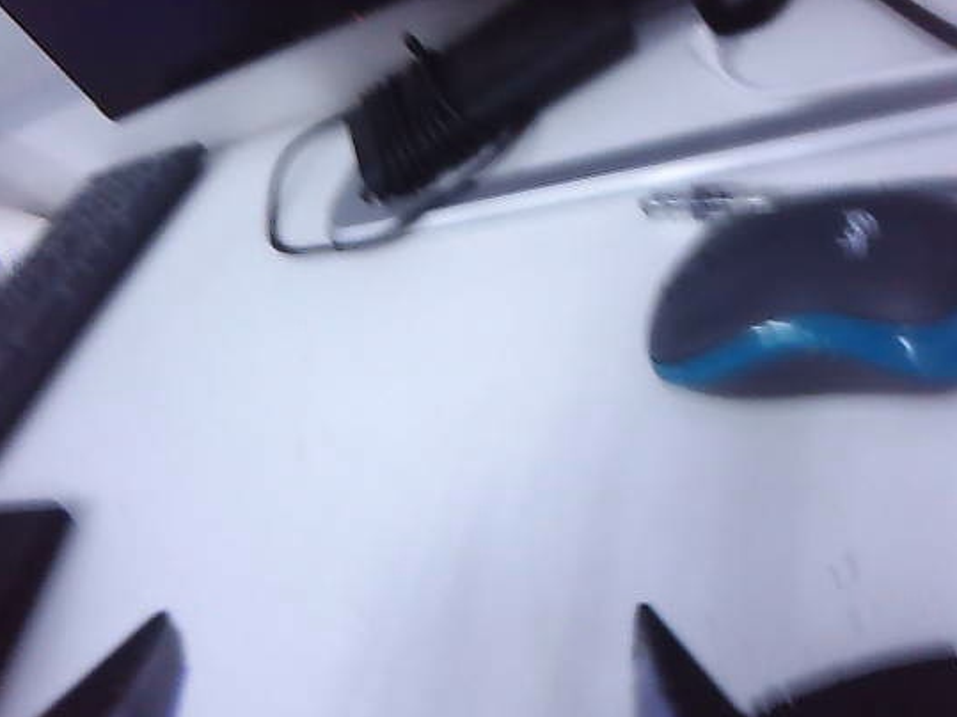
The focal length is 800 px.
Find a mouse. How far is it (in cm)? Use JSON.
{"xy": [877, 288], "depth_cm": 19.4}
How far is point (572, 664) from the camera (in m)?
0.206
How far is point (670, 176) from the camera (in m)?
0.307
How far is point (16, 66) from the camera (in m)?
0.608
